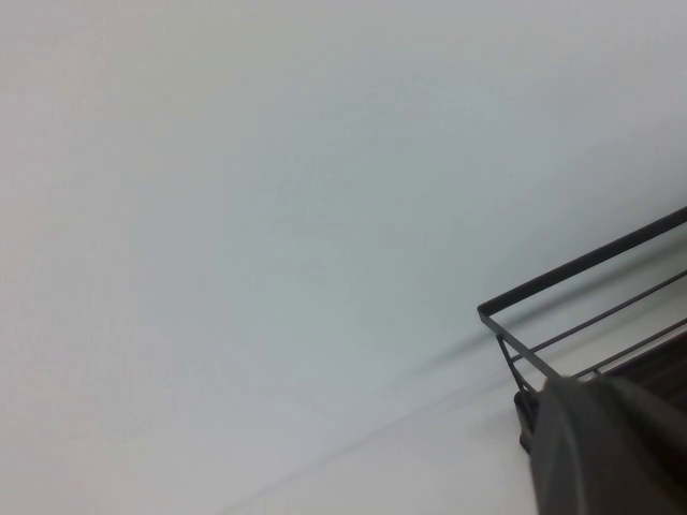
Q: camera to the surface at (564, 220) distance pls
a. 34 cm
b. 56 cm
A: b
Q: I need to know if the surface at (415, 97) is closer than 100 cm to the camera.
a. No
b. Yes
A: b
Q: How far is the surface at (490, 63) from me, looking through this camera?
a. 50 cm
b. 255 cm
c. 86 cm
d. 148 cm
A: a
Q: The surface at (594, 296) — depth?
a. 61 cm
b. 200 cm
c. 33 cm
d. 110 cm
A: a
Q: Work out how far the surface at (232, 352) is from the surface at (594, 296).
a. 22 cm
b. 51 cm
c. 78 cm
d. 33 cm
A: d
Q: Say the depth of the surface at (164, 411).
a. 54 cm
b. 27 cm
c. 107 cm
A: a
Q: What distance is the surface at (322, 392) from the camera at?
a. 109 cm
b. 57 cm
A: b
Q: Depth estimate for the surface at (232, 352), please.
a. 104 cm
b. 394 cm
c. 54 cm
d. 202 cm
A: c
